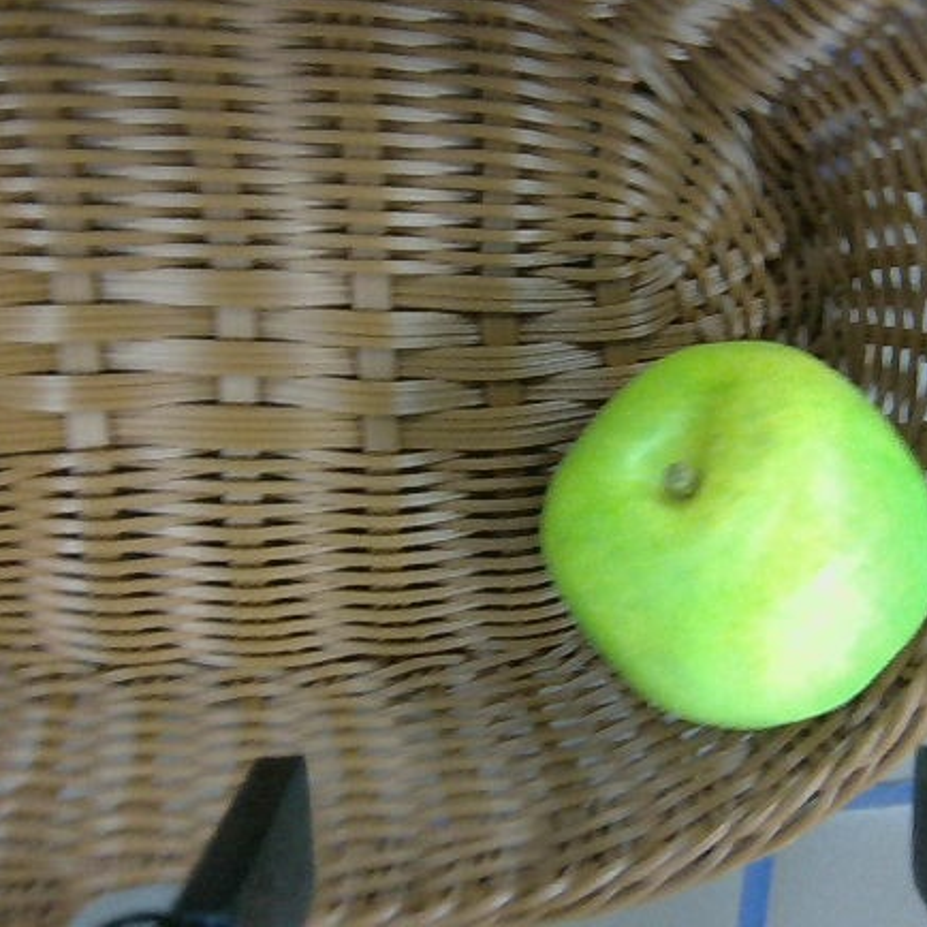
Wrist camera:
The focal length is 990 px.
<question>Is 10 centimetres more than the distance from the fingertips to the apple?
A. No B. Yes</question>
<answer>B. Yes</answer>
